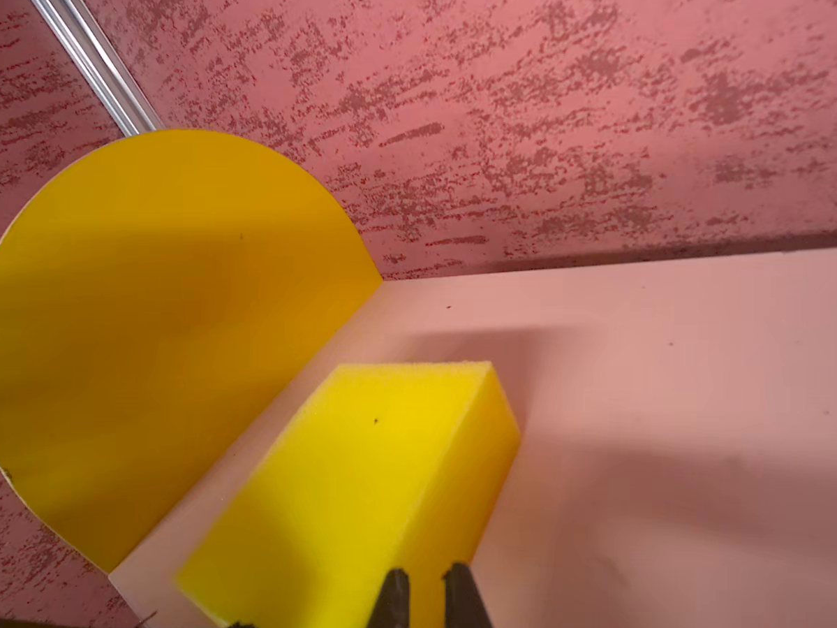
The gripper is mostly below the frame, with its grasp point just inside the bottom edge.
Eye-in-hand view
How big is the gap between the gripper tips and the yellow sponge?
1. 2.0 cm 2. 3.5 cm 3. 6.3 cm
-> 2.
